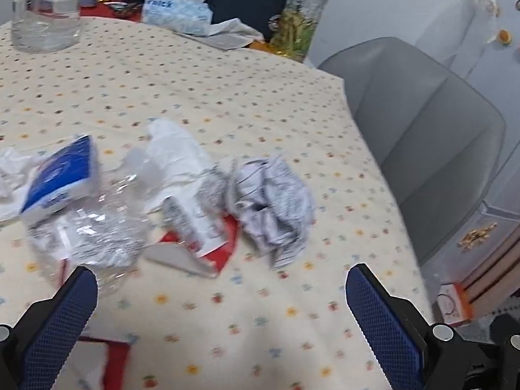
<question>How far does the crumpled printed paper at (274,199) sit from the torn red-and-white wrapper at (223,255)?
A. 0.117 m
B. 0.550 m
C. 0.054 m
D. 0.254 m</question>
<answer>C</answer>
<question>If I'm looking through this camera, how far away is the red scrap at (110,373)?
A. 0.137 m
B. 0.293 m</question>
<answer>A</answer>
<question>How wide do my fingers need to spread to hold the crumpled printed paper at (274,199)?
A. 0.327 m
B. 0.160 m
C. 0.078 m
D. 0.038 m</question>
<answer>C</answer>
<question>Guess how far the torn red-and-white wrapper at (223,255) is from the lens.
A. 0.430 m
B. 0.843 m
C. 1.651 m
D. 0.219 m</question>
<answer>D</answer>
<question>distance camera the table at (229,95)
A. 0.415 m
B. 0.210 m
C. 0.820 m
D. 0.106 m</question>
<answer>A</answer>
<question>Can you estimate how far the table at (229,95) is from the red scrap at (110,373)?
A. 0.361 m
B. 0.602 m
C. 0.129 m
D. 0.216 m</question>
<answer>A</answer>
